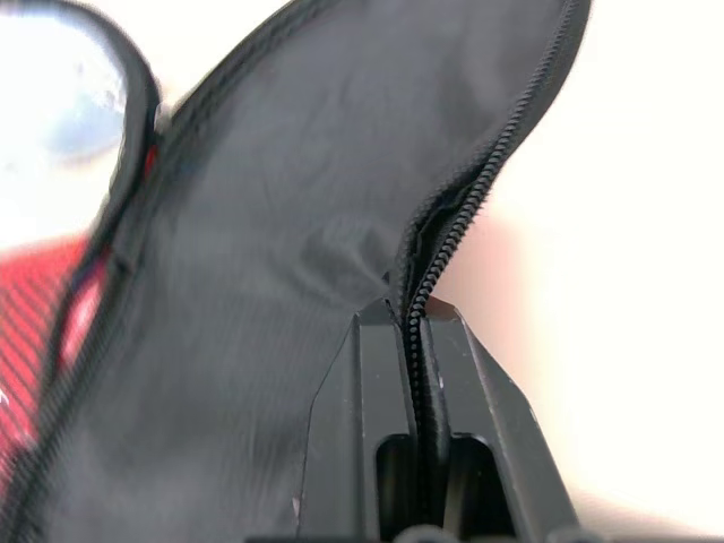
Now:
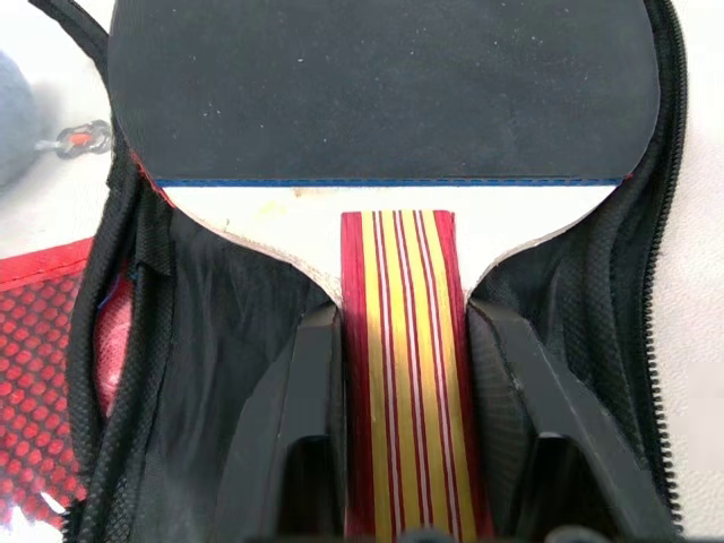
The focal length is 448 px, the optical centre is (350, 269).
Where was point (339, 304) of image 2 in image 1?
moved
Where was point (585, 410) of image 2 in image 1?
on the gripper
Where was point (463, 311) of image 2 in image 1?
moved
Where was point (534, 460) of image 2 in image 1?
on the gripper
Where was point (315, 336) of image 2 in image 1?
on the gripper
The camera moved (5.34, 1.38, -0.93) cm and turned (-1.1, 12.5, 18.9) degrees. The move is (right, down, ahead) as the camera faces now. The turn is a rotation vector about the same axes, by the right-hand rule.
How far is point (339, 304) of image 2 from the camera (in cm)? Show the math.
In image 1: it moved, so can't triangulate
Depth by eye ≈ 9.0 cm
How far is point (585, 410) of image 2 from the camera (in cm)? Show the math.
In image 1: it moves with the camera, so can't triangulate
Depth by eye ≈ 6.2 cm
